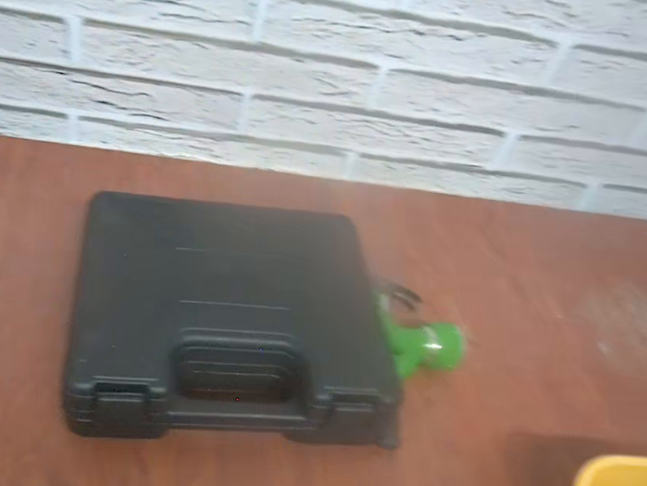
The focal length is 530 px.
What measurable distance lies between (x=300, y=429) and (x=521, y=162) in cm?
46.6

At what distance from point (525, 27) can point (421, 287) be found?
26.5 centimetres

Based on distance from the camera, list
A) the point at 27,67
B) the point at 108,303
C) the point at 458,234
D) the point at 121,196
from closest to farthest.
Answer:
the point at 108,303 → the point at 121,196 → the point at 27,67 → the point at 458,234

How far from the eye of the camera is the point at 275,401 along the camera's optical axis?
14.36 inches

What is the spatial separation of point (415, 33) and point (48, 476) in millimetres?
514

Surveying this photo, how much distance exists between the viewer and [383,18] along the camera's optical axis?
578 millimetres

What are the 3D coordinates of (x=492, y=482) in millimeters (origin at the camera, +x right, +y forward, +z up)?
(127, 418, -174)

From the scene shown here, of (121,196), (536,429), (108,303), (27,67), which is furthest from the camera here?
(27,67)

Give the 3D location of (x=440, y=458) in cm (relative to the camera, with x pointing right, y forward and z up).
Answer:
(8.8, 41.7, -15.9)

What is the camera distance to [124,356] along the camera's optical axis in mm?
319

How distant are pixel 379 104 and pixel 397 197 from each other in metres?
0.099

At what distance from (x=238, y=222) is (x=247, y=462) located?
18.2cm

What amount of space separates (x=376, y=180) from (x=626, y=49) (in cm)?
26.7

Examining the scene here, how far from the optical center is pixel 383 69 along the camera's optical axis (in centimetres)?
60.9

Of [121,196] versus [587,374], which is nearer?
[121,196]

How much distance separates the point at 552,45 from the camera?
63.1cm

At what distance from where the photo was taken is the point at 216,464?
13.94 inches

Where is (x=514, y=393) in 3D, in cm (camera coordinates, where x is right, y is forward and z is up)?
(16.1, 48.8, -12.6)

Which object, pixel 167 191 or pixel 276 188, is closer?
pixel 167 191

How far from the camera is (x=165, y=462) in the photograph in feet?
1.124

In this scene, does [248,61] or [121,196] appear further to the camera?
[248,61]

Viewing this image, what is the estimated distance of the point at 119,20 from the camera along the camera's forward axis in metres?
0.522

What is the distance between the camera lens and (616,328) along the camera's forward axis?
0.595 metres
